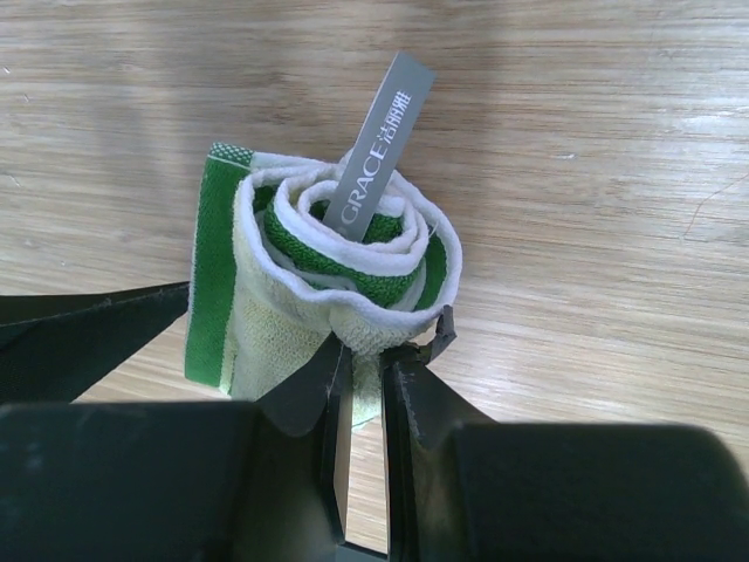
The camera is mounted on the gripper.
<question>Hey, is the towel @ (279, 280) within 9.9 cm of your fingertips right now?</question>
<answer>yes</answer>
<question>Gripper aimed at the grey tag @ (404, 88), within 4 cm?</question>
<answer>no</answer>
